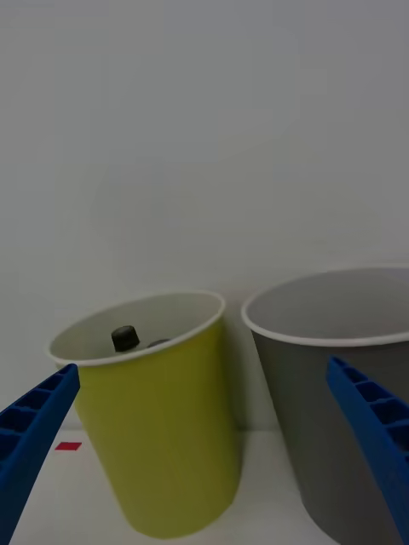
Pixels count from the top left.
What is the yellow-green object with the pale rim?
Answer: It is an open-topped bin.
what is distance of the gray bin @ (305,409) to the camera
[m] A rough figure will do.
Answer: 0.28
Which of the light green bin @ (166,426) or the spot at pixel (269,170) is the shorter distance from the camera?
Answer: light green bin @ (166,426)
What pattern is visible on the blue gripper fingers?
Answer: A row of ladder-like ribs
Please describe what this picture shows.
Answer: The picture shows a yellow-green bin with a dark item inside and a gray bin standing side by side on a white surface against a pale wall, with blue gripper fingers at the left and right edges.
